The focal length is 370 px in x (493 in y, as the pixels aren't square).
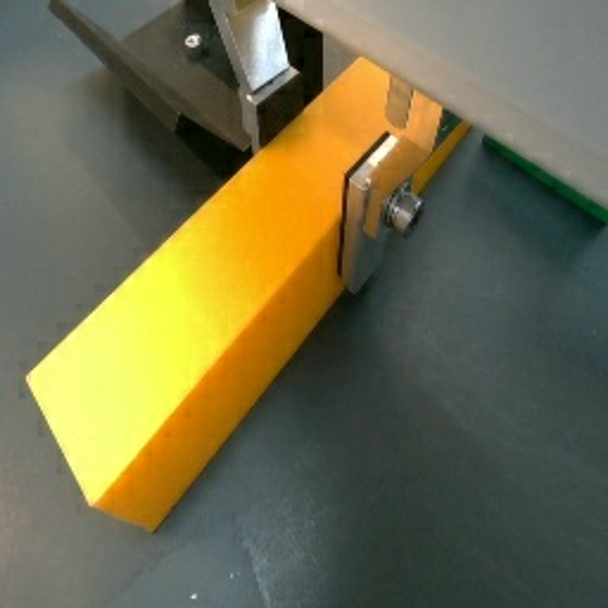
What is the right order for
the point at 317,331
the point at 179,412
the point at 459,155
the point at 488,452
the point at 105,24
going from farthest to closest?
the point at 105,24
the point at 459,155
the point at 317,331
the point at 488,452
the point at 179,412

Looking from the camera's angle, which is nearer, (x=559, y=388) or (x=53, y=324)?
(x=559, y=388)

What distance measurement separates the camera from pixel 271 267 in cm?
11.2

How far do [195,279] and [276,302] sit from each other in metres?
0.025

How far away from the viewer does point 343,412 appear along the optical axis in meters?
0.131

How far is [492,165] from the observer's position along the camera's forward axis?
0.576 feet

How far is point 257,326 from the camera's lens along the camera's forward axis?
0.109 meters

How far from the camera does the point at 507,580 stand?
107 mm

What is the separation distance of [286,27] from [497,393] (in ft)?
0.528

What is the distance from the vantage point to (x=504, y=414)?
0.127 m

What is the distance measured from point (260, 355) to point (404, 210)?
0.180ft

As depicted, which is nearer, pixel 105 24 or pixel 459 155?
pixel 459 155

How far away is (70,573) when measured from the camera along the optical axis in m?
0.115

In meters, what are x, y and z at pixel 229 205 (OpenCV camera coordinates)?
(-0.022, -0.024, 0.122)

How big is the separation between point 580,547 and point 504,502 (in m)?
0.021

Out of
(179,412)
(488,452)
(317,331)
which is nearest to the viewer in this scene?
(179,412)

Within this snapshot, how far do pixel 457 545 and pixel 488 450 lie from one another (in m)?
0.026

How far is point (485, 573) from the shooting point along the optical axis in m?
0.108

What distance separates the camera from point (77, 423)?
0.310ft

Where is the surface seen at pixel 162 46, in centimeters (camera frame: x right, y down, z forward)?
(-8.2, -11.8, 22.3)

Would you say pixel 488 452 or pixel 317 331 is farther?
pixel 317 331

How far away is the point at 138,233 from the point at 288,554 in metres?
0.123

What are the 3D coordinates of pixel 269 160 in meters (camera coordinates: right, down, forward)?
(-0.010, -0.038, 0.130)
